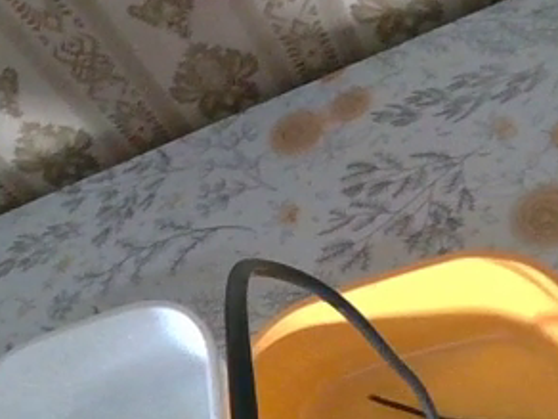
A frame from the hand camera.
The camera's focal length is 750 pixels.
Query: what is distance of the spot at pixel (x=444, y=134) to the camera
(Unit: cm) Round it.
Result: 47 cm.
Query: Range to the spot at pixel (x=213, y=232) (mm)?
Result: 497 mm.
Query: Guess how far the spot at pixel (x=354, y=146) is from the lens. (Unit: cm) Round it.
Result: 49 cm.
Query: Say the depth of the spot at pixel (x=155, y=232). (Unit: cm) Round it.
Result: 52 cm.
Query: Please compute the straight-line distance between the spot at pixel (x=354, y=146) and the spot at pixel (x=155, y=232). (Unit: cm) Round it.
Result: 15 cm.
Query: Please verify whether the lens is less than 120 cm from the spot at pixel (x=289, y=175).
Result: Yes.
